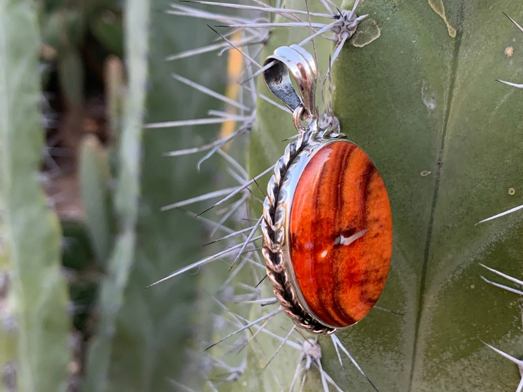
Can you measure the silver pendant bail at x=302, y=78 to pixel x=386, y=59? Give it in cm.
approx. 1.7cm
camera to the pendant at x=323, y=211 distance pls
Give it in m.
approx. 0.168m
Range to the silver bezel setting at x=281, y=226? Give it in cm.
approx. 16.7cm
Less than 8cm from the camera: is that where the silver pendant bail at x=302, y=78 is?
no
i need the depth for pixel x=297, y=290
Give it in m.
approx. 0.169m
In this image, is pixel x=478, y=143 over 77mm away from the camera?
yes
